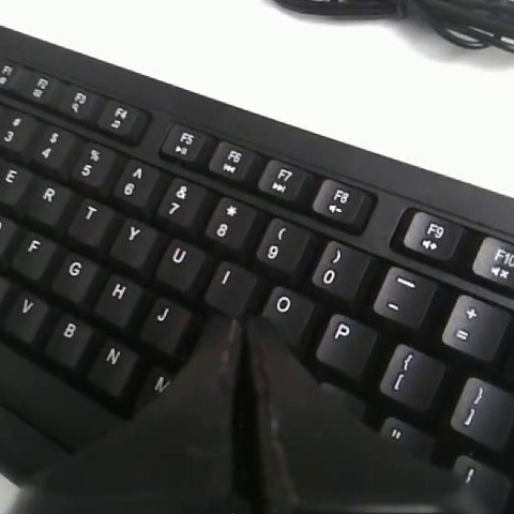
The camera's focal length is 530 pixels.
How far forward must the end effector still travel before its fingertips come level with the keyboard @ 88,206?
approx. 7.8 cm

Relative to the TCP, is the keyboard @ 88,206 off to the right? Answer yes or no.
no

